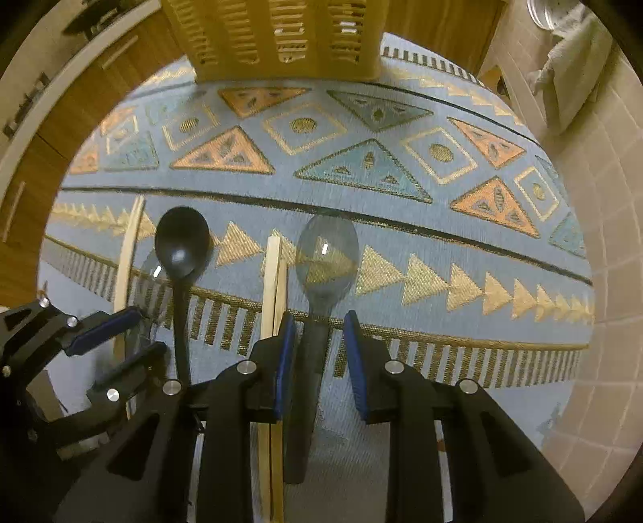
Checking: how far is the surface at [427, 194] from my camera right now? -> around 14.4 cm
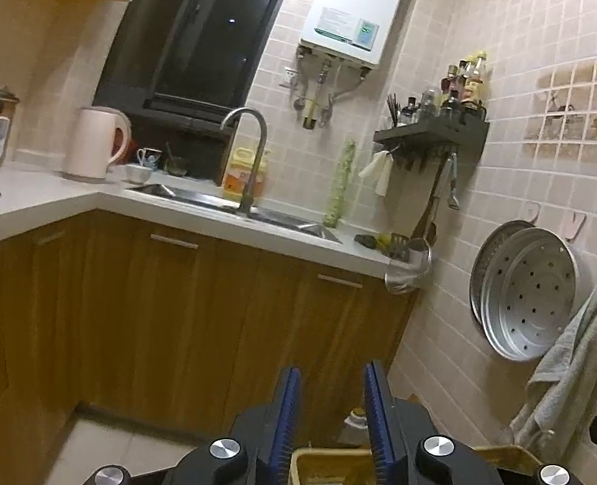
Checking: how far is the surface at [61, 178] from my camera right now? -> around 102.9 cm
